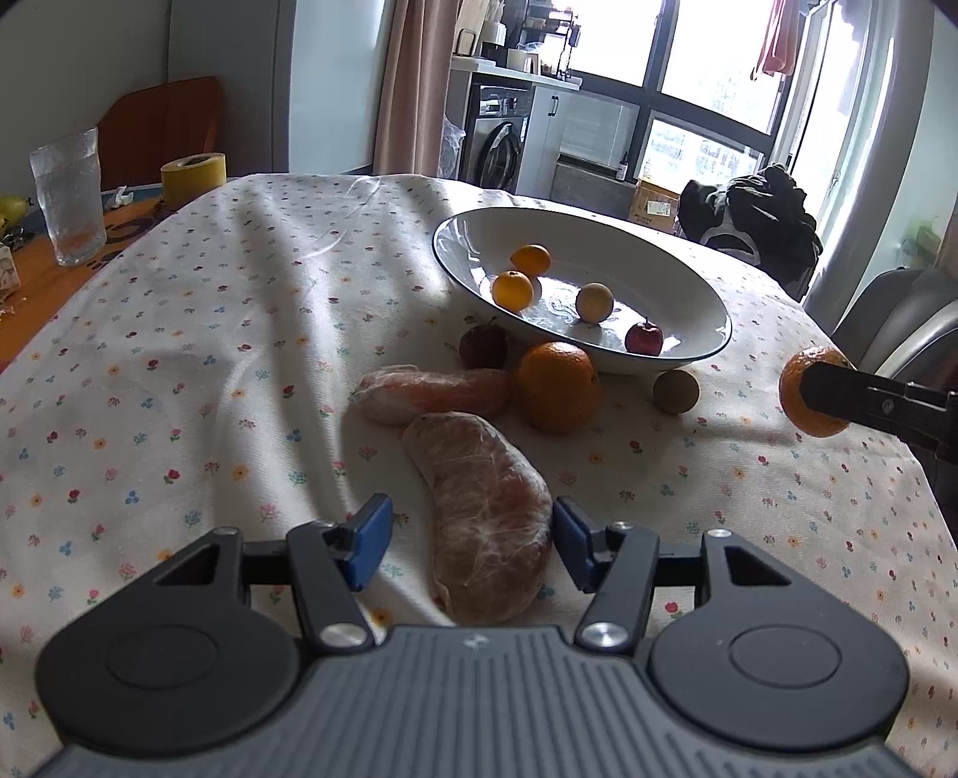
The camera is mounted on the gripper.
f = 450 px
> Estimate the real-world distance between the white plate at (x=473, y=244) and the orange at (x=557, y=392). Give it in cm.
Around 16.2 centimeters.
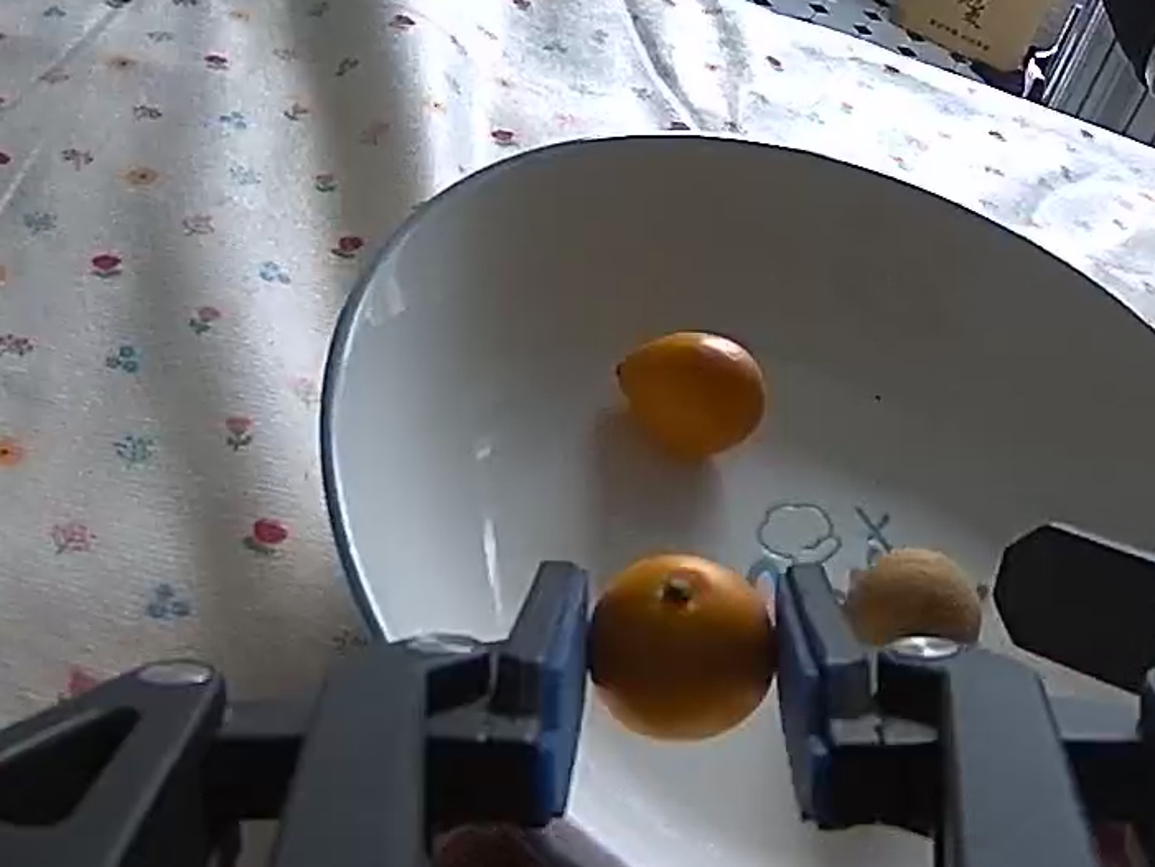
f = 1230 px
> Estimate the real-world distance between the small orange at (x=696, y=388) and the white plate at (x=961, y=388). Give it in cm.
Around 7.5 centimeters.
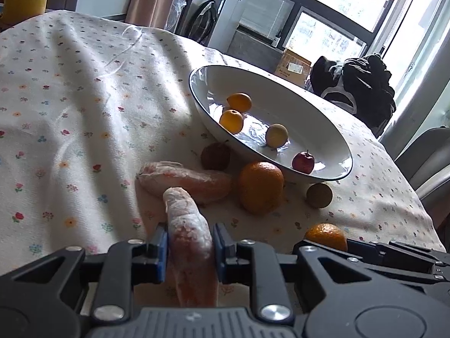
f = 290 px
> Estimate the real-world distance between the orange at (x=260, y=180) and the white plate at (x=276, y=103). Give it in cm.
Around 19.8 centimeters.
